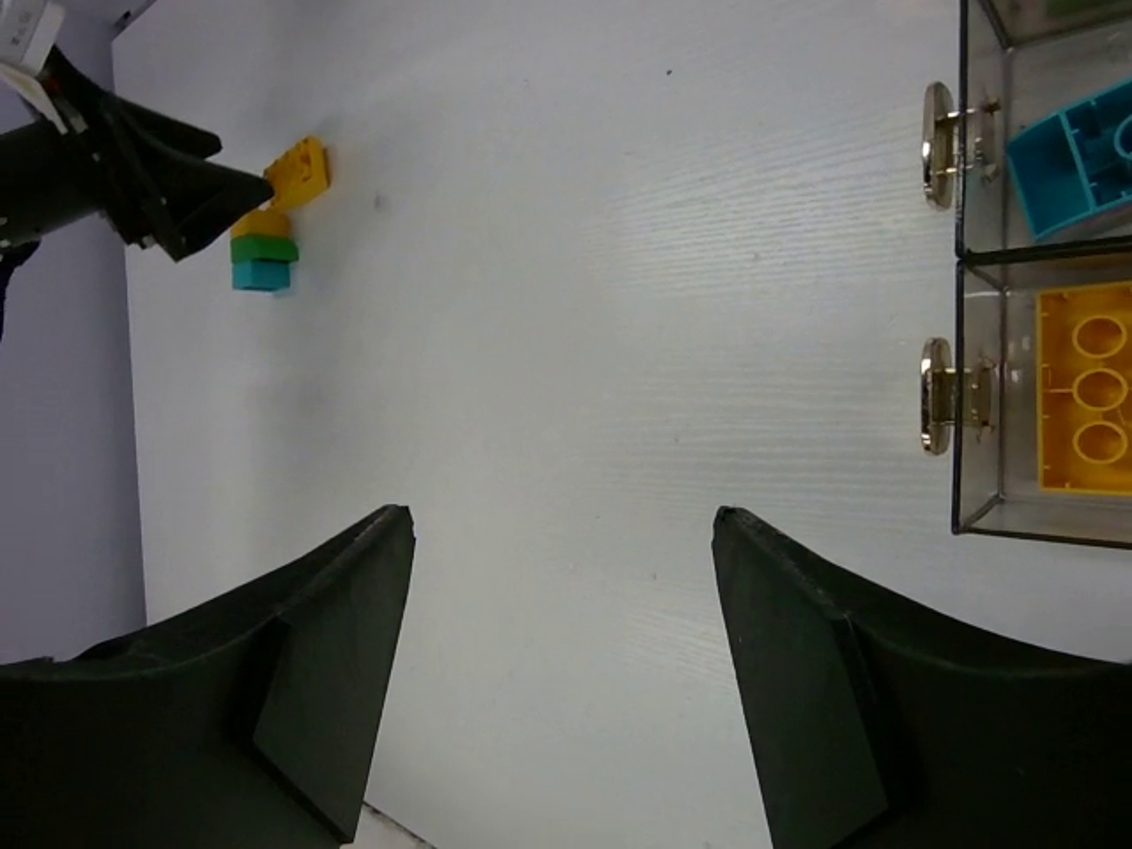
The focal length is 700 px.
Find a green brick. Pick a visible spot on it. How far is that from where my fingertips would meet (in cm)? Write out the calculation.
Where the fingertips would meet: at (560, 519), depth ≈ 14.9 cm
Green brick: at (276, 248), depth ≈ 52.9 cm
Forward = object depth - fingertip depth = 52.9 - 14.9 = 38.0 cm
Right of the fingertips ≈ -21.6 cm
Down from the fingertips ≈ -15.3 cm
Distance = √(forward² + right² + down²) = √(38.0² + (-21.6)² + (-15.3)²) = 46.3 cm
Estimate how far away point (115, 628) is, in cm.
81.8
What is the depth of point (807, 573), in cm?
10.1
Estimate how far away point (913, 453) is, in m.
0.26
